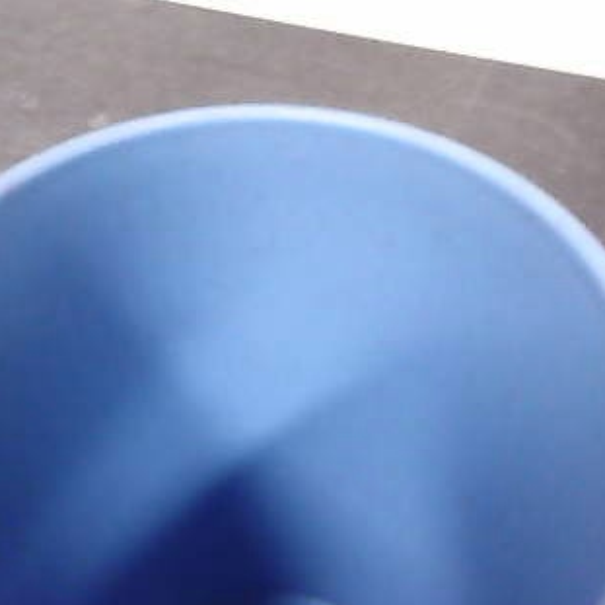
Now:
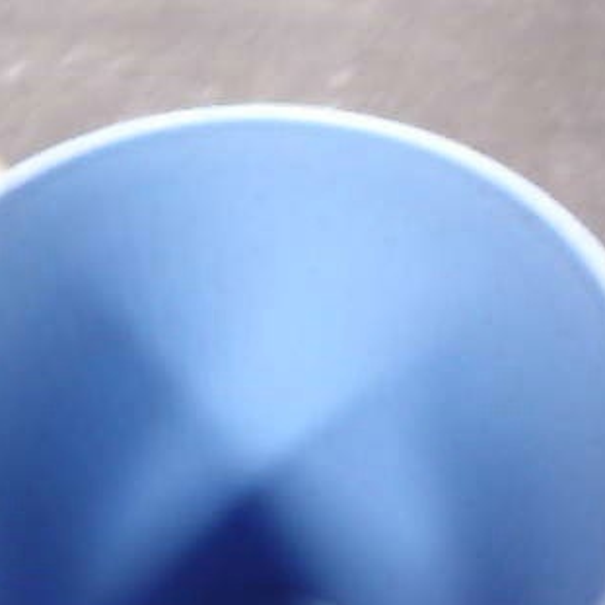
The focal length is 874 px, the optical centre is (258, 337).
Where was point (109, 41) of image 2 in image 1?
hidden
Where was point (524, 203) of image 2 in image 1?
on the gripper
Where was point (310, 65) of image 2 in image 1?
hidden
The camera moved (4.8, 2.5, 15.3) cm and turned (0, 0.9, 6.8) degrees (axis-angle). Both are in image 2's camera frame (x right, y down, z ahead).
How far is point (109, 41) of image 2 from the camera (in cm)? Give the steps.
Match in image 1: hidden, so can't triangulate
Depth ≈ 49.5 cm
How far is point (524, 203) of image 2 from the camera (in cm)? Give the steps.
Match in image 1: it moves with the camera, so can't triangulate
Depth ≈ 8.8 cm
